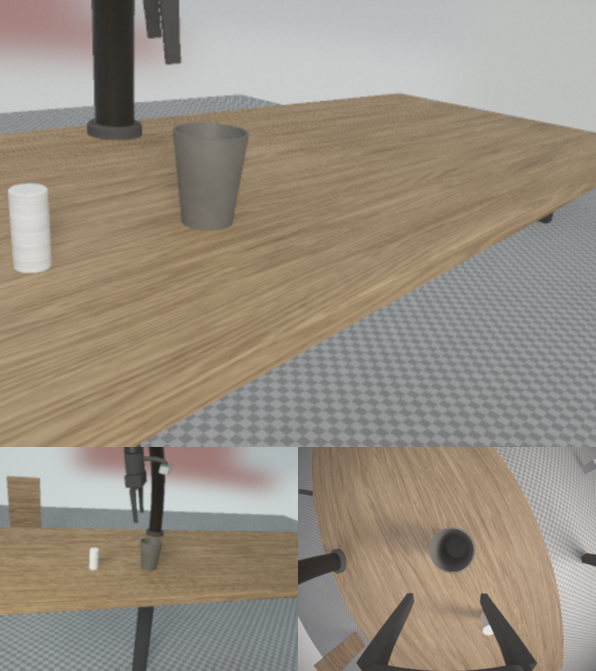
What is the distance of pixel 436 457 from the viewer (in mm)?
329

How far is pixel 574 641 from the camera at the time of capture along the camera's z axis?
114.8 cm

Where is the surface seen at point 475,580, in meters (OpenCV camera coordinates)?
(0.074, 0.056, 0.361)

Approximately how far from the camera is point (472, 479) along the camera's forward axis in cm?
32.5

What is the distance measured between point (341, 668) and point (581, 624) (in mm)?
3061

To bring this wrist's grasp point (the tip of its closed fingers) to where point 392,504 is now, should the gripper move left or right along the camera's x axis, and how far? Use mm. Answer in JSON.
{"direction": "left", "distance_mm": 155}

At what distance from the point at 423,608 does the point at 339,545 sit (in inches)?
14.83

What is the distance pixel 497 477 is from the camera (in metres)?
0.314

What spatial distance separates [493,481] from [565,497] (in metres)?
1.318

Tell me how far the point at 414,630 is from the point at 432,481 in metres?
0.446

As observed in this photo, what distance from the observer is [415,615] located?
403 millimetres

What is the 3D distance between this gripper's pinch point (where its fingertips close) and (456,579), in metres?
0.192

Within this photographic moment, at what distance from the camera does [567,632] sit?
115.6 centimetres

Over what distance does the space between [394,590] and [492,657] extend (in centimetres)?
39.0

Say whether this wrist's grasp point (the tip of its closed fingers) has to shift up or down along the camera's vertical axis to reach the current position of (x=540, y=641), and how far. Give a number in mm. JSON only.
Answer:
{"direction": "down", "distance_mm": 227}

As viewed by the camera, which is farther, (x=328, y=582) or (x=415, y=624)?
(x=328, y=582)

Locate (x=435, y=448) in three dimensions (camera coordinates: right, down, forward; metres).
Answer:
(-0.033, -0.316, 0.324)

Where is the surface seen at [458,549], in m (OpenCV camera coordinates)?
(0.029, -0.024, 0.352)

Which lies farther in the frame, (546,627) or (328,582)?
(328,582)

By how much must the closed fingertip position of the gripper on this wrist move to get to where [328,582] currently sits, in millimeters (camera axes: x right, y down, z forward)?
(-1736, 294, 1397)

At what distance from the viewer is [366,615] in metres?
0.439

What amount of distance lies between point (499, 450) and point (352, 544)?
142.6 cm

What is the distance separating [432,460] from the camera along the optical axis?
331 millimetres

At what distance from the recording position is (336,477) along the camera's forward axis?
38.7 centimetres
